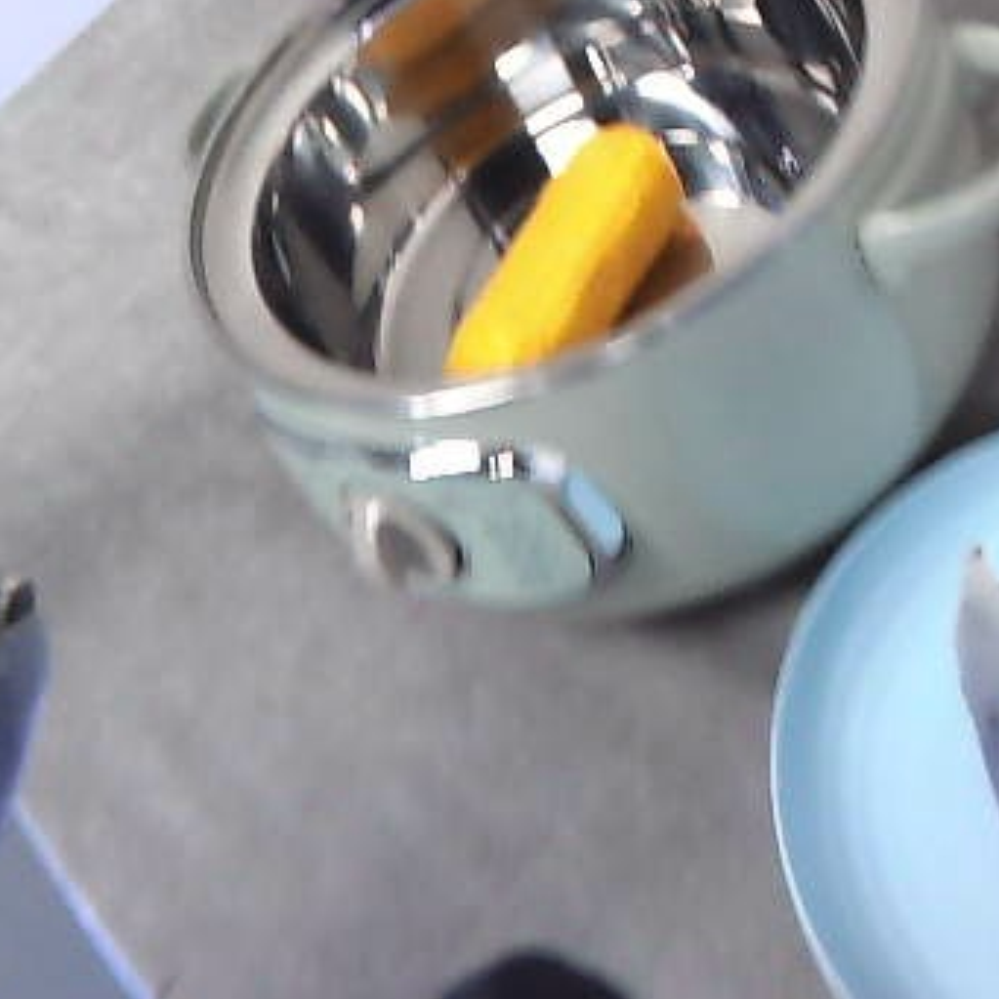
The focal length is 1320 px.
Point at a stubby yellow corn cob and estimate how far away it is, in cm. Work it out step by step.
Location: (596, 227)
Edges: (516, 232), (625, 301)
Apparent size = √((625 - 516)² + (301 - 232)²) = 129 px
Physical size ≈ 4.2 cm
Depth = focal length · physical size / apparent size = 1320 · 4.2 / 129 = 43.0 cm
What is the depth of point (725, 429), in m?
0.343
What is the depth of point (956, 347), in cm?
38.3
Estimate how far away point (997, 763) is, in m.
0.122
